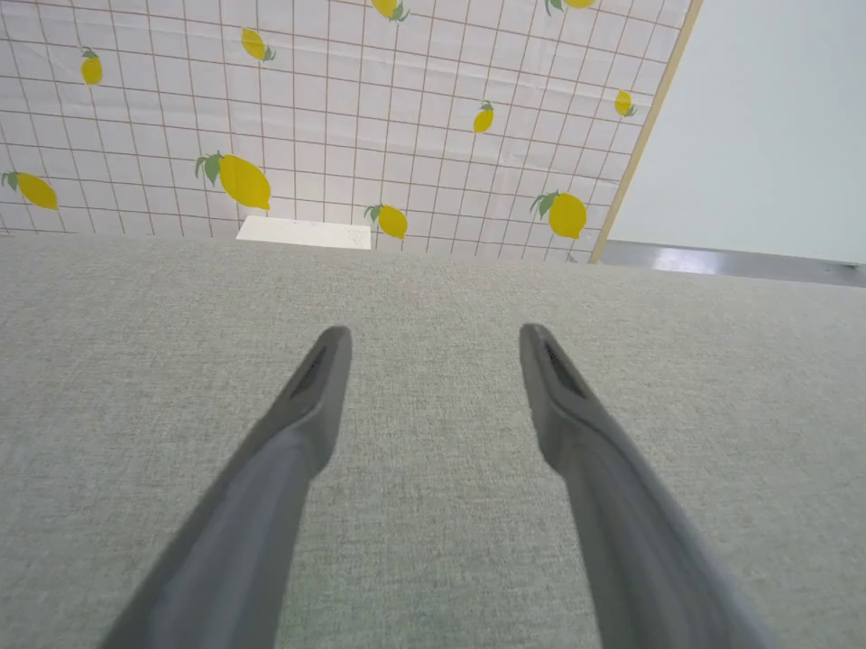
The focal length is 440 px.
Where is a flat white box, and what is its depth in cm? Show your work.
Position in the image: (304, 231)
Opposite edges: (241, 226), (371, 238)
Span in the image = √((371 − 241)² + (238 − 226)²) = 131 px
Physical span ≈ 22.3 cm
Depth = focal length × physical span / span in the image = 440 × 22.3 / 131 = 74.9 cm
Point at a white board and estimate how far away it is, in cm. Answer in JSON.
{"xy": [816, 127], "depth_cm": 101.7}
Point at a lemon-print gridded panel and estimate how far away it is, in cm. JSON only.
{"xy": [293, 118], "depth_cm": 70.7}
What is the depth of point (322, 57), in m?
0.661
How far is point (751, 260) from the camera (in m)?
1.225
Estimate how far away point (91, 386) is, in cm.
18.2
